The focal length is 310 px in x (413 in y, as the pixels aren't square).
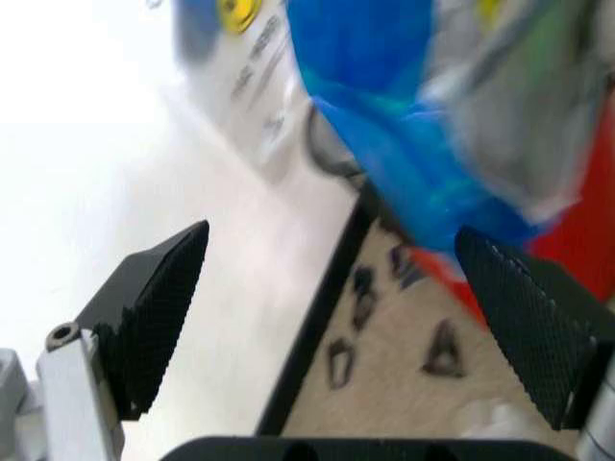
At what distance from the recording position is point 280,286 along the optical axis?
542 mm

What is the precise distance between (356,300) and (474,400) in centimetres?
23.3

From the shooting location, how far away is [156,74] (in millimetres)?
422

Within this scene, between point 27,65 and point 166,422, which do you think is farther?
point 166,422

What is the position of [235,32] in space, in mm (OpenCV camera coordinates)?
(-103, -221, 459)

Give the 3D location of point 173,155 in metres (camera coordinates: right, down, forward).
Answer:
(-0.188, -0.082, 0.442)

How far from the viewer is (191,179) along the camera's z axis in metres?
0.457

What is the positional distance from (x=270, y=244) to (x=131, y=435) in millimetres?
292

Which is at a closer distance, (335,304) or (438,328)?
(438,328)

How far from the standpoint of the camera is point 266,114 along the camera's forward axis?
491mm

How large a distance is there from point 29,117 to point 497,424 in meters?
0.590

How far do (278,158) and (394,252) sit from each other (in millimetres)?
232

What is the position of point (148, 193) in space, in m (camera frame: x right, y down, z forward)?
(-0.218, -0.040, 0.431)

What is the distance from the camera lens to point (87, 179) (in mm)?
396

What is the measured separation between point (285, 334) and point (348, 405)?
0.459 feet

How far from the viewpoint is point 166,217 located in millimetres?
445

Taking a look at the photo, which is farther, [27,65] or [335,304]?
[335,304]

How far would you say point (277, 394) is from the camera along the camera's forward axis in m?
0.551

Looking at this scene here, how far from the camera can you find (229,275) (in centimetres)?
49.7

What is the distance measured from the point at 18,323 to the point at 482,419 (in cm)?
55.1

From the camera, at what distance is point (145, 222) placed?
43.2 cm
